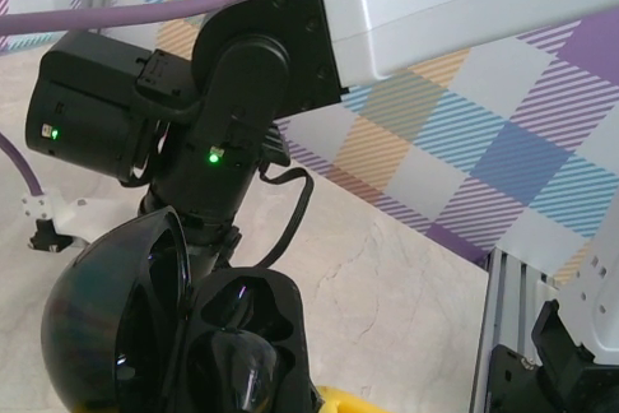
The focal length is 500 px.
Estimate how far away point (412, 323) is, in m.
0.538
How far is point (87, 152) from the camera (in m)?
0.268
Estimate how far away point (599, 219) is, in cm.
64.5
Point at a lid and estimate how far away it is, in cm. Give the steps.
Pixel: (115, 305)
Opposite edges: (46, 306), (175, 335)
Size in pixels = sqrt((175 - 46)^2 + (335 - 306)^2) = 132 px
Actual size: about 2.0 cm
Depth = focal length * actual size / size in pixels = 500 * 2.0 / 132 = 7.6 cm
